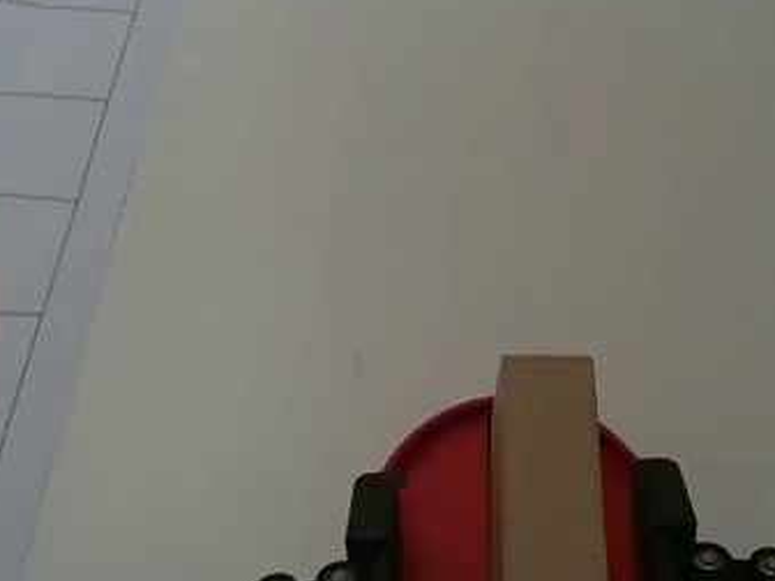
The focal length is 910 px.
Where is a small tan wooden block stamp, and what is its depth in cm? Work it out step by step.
Location: (547, 489)
Endpoints: (492, 493), (600, 493)
Span in the image = 600 - 492 = 108 px
Real span ≈ 2.0 cm
Distance = focal length × real span / span in the image = 910 × 2.0 / 108 = 16.9 cm
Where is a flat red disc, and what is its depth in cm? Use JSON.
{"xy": [427, 568], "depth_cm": 17.9}
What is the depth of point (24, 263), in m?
0.223
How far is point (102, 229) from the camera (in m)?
0.229
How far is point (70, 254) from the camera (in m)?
0.225
